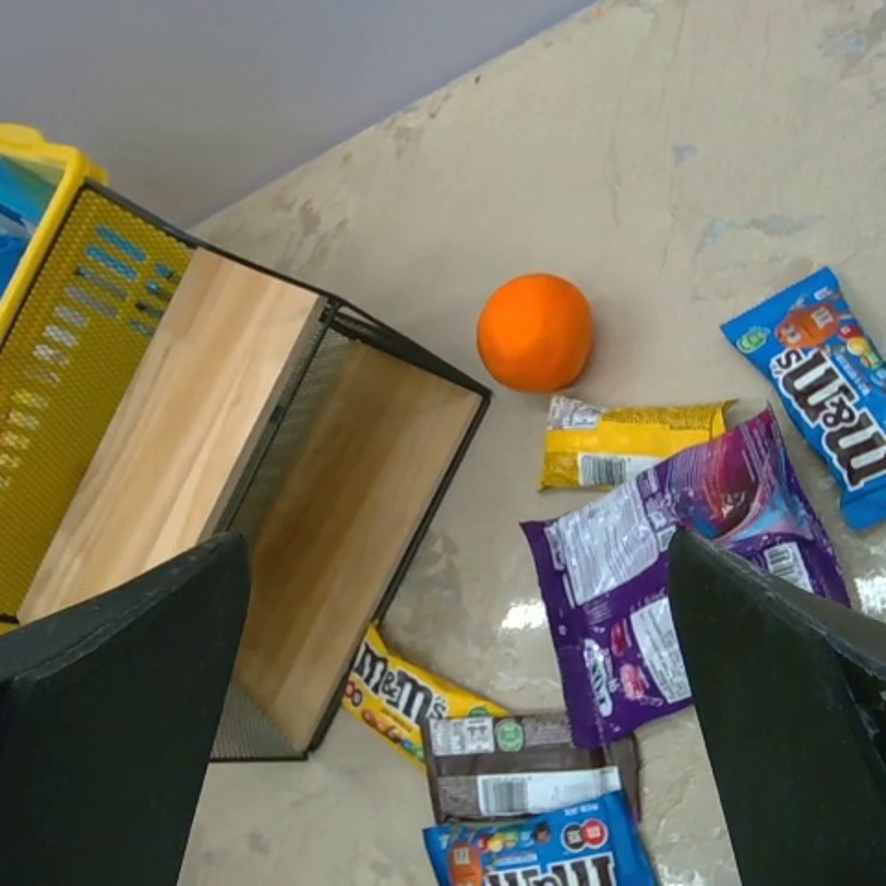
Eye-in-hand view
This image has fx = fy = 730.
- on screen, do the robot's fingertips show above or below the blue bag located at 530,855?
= above
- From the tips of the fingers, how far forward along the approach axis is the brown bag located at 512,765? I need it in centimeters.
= 4.8
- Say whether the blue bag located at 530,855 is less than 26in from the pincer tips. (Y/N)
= Y
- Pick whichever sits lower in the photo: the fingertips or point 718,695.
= point 718,695
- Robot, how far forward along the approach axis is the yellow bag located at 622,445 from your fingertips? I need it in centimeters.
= 19.5
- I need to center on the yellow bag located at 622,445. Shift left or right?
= right
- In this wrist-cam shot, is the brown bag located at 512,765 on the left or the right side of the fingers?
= right
